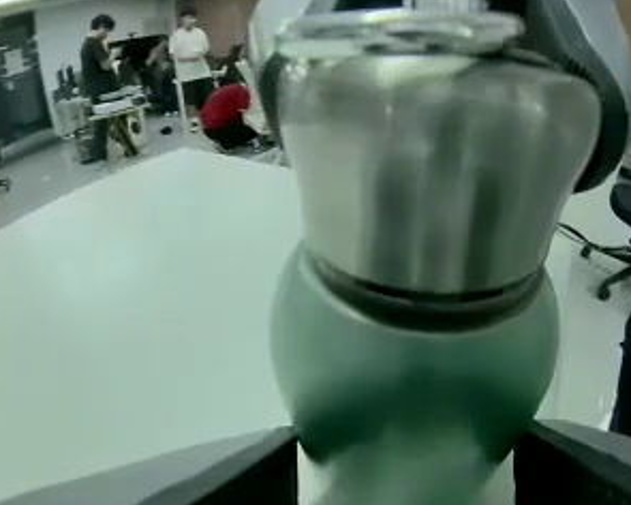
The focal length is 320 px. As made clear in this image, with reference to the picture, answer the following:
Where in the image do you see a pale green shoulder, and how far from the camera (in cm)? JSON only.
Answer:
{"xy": [411, 371], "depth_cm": 5.3}

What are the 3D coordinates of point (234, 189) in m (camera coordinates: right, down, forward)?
(-0.095, -0.072, 0.380)

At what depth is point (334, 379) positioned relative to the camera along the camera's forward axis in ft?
0.203

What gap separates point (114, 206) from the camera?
0.380 meters

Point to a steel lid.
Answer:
(433,165)

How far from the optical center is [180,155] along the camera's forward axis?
0.526 m

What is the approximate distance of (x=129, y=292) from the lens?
240 mm

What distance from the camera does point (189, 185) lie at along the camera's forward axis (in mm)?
410

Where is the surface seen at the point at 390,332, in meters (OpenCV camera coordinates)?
(0.013, 0.014, 0.054)

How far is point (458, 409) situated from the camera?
0.054 meters

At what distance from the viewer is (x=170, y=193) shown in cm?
39.4

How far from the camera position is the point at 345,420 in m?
0.064

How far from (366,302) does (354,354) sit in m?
0.010

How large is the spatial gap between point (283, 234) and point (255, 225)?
0.107 feet

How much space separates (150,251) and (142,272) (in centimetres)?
3.1
